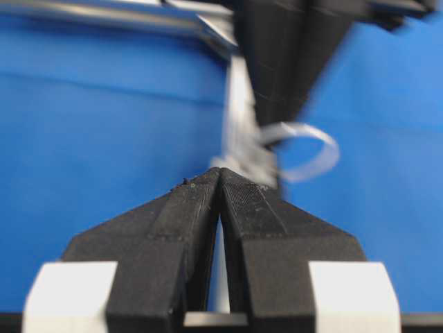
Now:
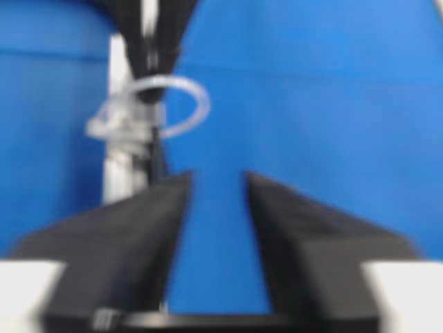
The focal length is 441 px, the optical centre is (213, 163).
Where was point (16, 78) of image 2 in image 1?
[139, 117]
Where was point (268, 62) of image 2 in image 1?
[375, 118]
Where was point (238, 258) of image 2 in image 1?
hidden
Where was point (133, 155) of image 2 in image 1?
hidden
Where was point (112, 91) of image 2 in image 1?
[230, 136]
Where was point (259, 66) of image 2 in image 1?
[365, 121]
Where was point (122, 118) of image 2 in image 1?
[245, 163]
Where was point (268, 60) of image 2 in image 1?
[375, 116]
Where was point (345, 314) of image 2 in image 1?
on the gripper
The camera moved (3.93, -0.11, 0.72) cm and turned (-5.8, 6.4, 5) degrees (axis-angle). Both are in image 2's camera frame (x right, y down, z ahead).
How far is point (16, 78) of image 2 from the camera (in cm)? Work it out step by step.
Match in image 1: (139, 117)
Lens distortion: small
Without the rotation = (139, 117) rotated by (5.8, -6.4, -5) degrees = (80, 79)
Parallax in x = 80 - 16 = 64 px
Pixels from centre = 80 - 213 = -133 px
Depth = (focal length × move right - pixels from centre × move ahead) / parallax = (441 × 3.93 - (-133) × 0.72) / 64 = (1733.13 - (-95.76)) / 64 = 1828.89 / 64 = 28.6 cm
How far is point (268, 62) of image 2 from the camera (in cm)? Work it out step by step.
Match in image 1: (375, 118)
Lens distortion: small
Without the rotation = (375, 118) rotated by (5.8, -6.4, -5) degrees = (317, 63)
Parallax in x = 317 - 268 = 49 px
Pixels from centre = 317 - 213 = 104 px
Depth = (focal length × move right - pixels from centre × move ahead) / parallax = (441 × 3.93 - 104 × 0.72) / 49 = (1733.13 - 74.88) / 49 = 1658.25 / 49 = 33.8 cm
